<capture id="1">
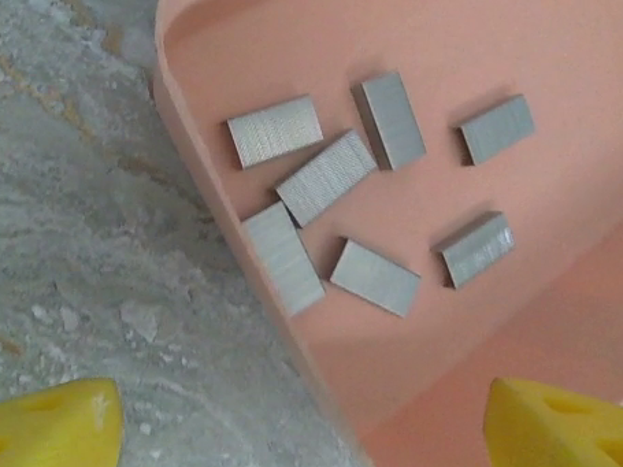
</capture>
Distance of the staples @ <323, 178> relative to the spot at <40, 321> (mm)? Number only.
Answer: 74
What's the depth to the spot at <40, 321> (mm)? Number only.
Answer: 116
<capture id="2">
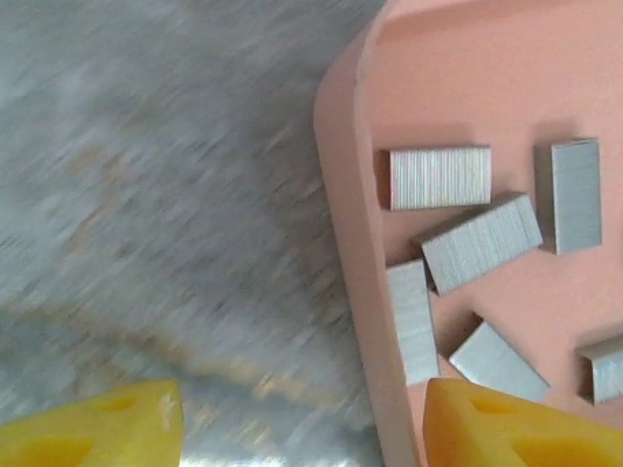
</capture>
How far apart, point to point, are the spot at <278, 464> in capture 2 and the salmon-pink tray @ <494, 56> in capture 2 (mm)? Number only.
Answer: 99
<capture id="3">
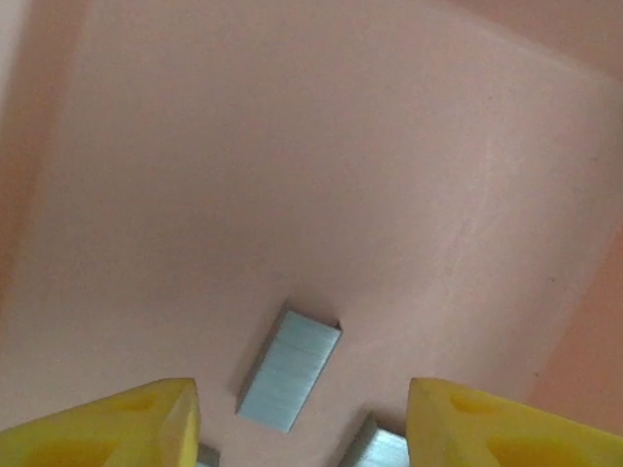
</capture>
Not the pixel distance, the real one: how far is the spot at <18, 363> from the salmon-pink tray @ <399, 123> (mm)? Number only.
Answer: 96
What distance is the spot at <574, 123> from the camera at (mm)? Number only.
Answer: 110
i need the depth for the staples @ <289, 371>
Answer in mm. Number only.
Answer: 116
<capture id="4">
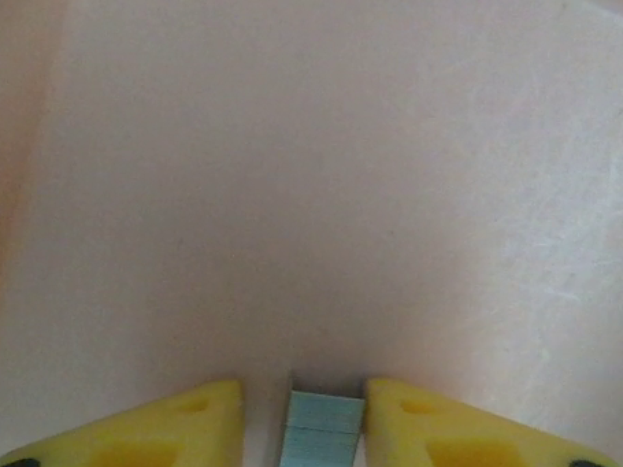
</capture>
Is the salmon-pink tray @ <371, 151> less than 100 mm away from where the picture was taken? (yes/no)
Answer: yes
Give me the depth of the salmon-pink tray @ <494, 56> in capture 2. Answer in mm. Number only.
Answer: 110
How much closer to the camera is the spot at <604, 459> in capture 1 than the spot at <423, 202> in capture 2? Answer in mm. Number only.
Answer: 43
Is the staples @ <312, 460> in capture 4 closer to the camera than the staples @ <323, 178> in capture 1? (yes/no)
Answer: yes
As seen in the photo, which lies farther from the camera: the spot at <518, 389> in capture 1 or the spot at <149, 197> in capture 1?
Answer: spot at <149, 197> in capture 1
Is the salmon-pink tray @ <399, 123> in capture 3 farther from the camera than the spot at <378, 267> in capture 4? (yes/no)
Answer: yes
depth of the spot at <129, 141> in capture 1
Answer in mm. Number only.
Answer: 122
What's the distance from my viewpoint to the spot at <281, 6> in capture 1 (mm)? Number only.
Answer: 133
